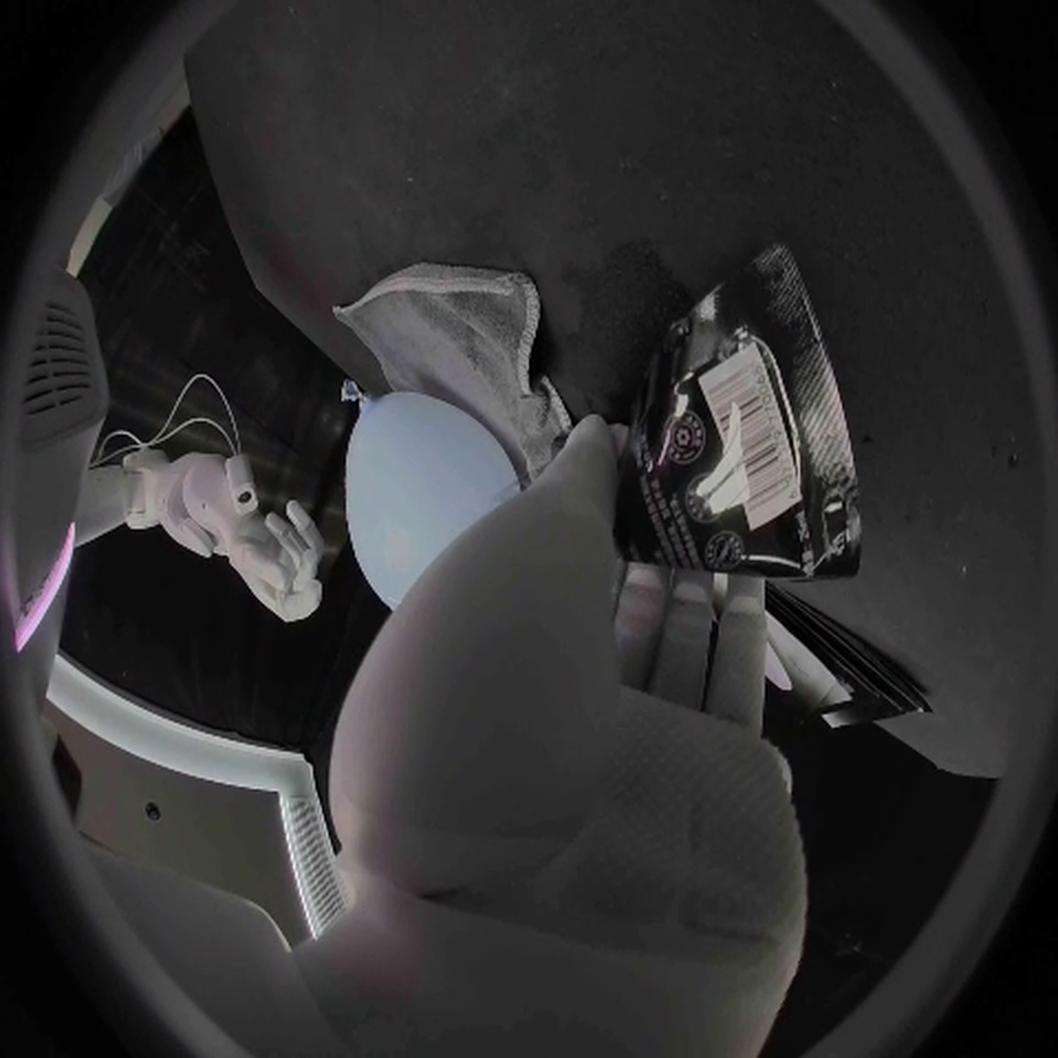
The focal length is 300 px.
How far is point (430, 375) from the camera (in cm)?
25.2
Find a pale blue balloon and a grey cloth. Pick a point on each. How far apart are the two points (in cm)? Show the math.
Pale blue balloon: at (430, 497), depth ≈ 22.8 cm
Grey cloth: at (452, 320), depth ≈ 15.6 cm
Gap in the image plane ≈ 8.4 cm
Depth gap = 22.8 - 15.6 = 7.2 cm
Distance = √(gap in the image plane² + depth gap²) = √(8.4² + 7.2²) = 11.1 cm
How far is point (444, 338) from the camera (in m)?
0.179
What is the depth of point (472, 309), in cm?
13.8
